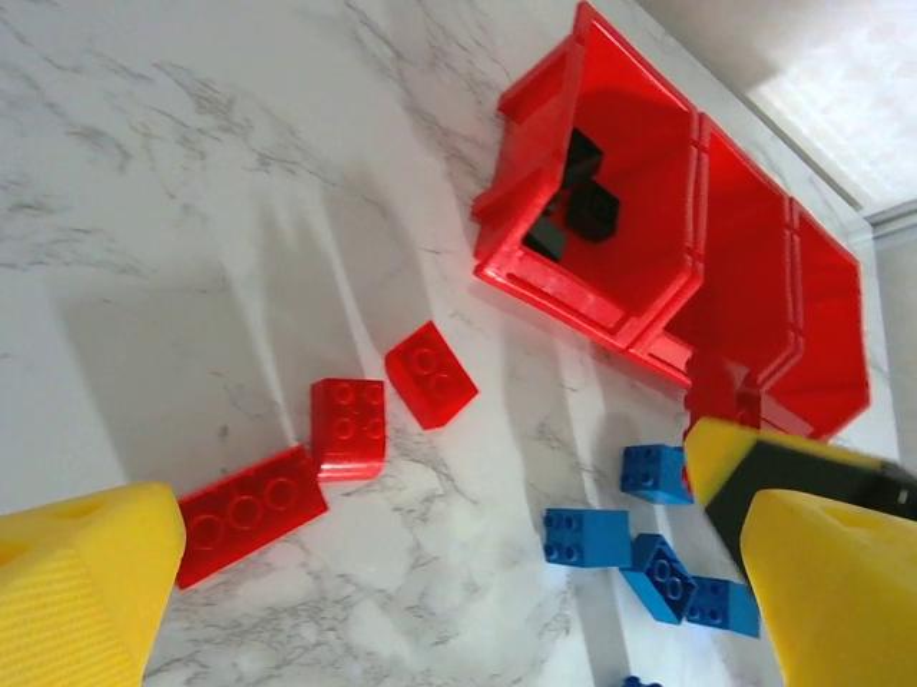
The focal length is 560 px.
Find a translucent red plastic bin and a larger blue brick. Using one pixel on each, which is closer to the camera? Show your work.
Translucent red plastic bin: pixel (718, 285), depth: about 46.3 cm
Larger blue brick: pixel (583, 537), depth: about 31.2 cm
Compare the depths: 31.2 < 46.3
Closer to the camera: larger blue brick
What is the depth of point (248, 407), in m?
0.255
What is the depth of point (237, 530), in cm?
22.2
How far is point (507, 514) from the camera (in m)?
0.323
